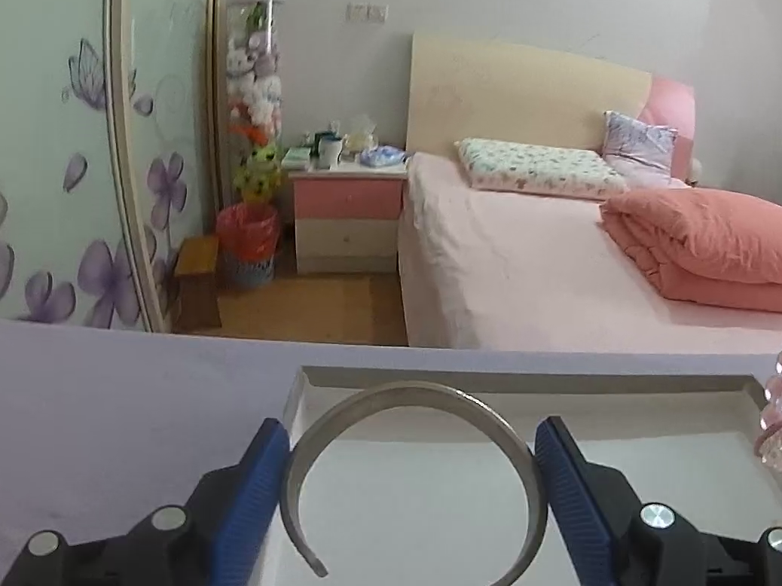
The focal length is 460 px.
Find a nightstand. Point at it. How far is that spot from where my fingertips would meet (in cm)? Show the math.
Where the fingertips would meet: at (412, 433), depth ≈ 13.1 cm
Nightstand: at (346, 206), depth ≈ 181.7 cm
Ahead = object depth - fingertip depth = 181.7 - 13.1 = 168.6 cm
Right of the fingertips ≈ -26.7 cm
Down from the fingertips ≈ -46.2 cm
Straight-line distance = sqrt(ahead^2 + right^2 + down^2) = sqrt(168.6^2 + (-26.7)^2 + (-46.2)^2) = 176.8 cm
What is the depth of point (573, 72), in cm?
185.6
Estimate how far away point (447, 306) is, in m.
1.048
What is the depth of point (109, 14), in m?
0.878
